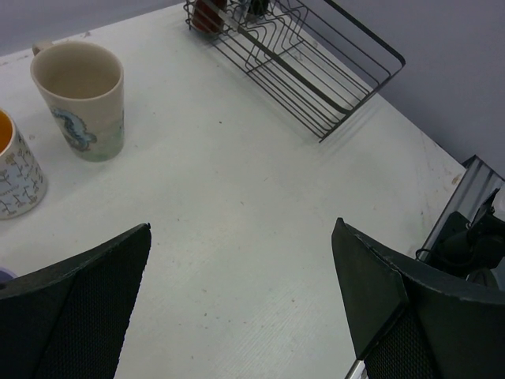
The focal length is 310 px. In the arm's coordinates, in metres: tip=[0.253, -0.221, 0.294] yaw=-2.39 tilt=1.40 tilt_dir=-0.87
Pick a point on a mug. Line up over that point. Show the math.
Mug: at (76, 75)
Going straight down, the gripper lands at: (189, 328)
Offset right in the picture ≈ -0.179 m
Offset up in the picture ≈ 0.266 m
Picture right, in the arm's axes = (cos(yaw), sin(yaw)) = (cos(-2.39), sin(-2.39)) = (-0.731, -0.683)
Picture up, in the arm's axes = (-sin(yaw), cos(yaw)) = (0.683, -0.731)
Move = offset right × picture right + offset up × picture up = -0.179 × (-0.731, -0.683) + 0.266 × (0.683, -0.731) = (0.313, -0.072) m
Target = tip + move = (0.253, -0.221) + (0.313, -0.072) = (0.566, -0.293) m
Length of the move = √(0.313² + (-0.072)²) = 0.321 m
Lined up already (within 0.02 m)? 0.321 ≥ 0.02, so no
